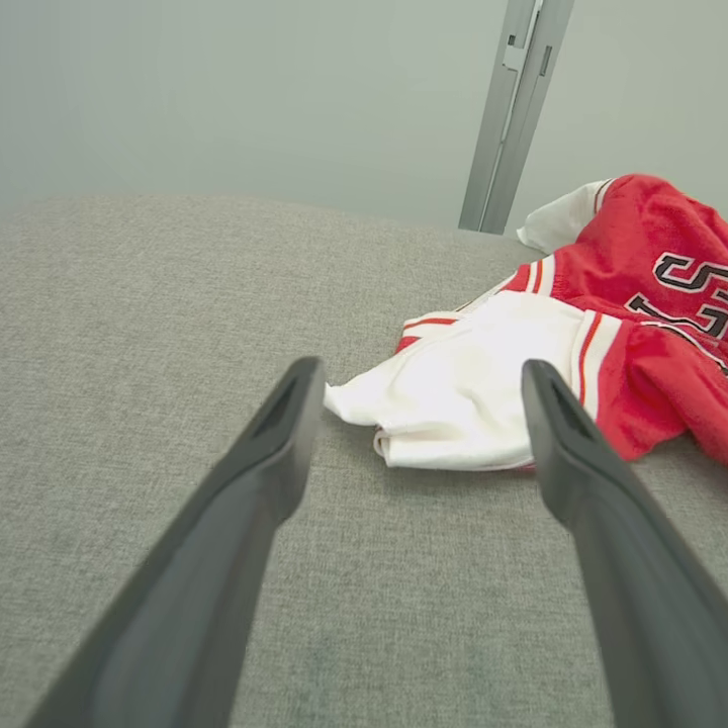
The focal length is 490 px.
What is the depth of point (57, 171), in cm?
72.1
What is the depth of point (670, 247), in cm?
30.6
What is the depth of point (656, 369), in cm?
22.8
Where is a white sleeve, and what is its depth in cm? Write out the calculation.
Location: (441, 400)
Opposite edges: (442, 331), (517, 466)
Size in the image = sqrt((517 - 442)^2 + (466 - 331)^2) = 154 px
True size ≈ 7.0 cm
Distance from the camera = focal length * true size / size in the image = 490 * 7.0 / 154 = 22.3 cm
